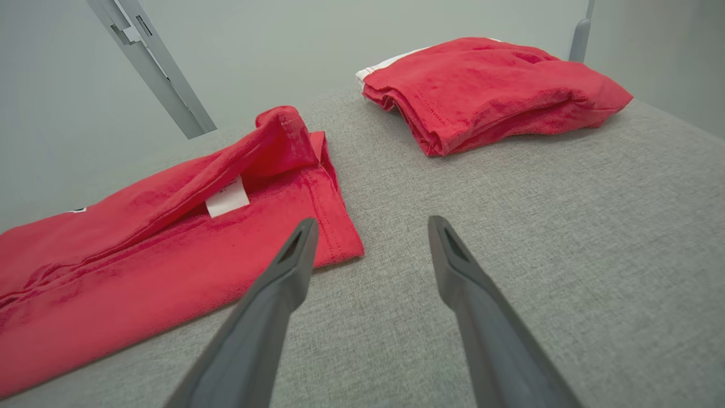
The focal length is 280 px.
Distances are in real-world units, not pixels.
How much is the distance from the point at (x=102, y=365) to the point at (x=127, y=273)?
2.1 in
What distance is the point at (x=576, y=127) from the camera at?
7.4 in
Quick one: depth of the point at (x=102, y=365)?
5.7 in
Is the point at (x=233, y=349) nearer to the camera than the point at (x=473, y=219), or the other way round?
the point at (x=233, y=349)
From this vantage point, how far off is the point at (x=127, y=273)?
6.9 in
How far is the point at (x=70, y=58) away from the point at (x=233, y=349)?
30.0 in
